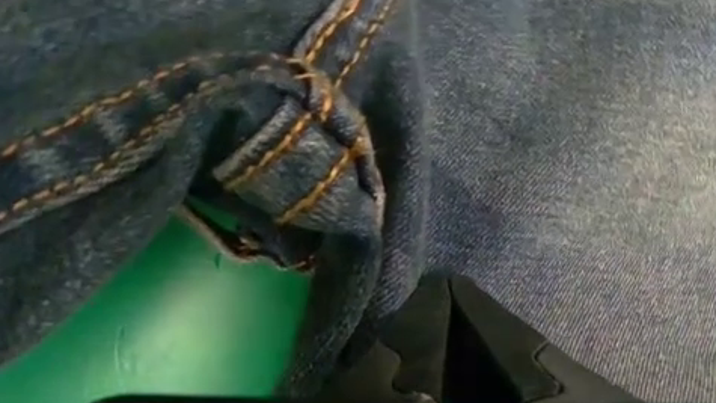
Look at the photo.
Input: What depth would a depth sensor at the camera report for the spot at pixel <620, 121>?
Output: 14.4 centimeters
Input: The spot at pixel <56, 314> is how far from the camera?
Output: 9.0 centimeters
Input: What's the 3D distance the spot at pixel <275, 251> to the spot at pixel <620, 121>?
Output: 11.0 centimeters
Input: What distance separates the spot at pixel <490, 201> from the camera?
Output: 13.2 centimeters
